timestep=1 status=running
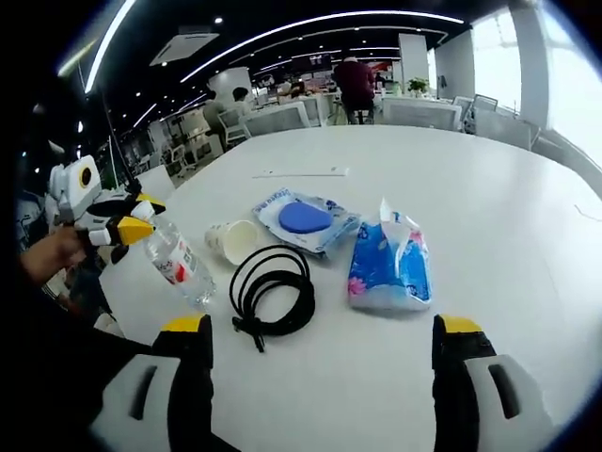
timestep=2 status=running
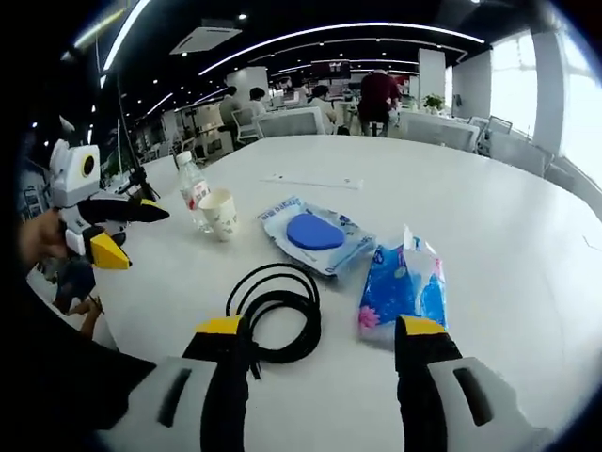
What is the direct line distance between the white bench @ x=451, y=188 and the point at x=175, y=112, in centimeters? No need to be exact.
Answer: Approximately 596 cm.
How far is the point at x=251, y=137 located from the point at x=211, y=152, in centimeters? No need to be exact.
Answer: Approximately 176 cm.
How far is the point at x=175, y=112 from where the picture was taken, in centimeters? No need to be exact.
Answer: Approximately 353 cm.
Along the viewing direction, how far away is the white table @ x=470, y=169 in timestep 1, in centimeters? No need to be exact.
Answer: Approximately 46 cm.
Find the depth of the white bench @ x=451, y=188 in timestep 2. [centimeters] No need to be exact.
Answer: Approximately 46 cm.
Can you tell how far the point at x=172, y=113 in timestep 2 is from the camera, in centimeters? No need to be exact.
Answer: Approximately 348 cm.
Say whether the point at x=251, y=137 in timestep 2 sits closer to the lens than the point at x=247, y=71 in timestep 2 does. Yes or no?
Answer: Yes.
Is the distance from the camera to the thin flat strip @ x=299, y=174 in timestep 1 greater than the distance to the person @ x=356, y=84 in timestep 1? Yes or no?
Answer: No.
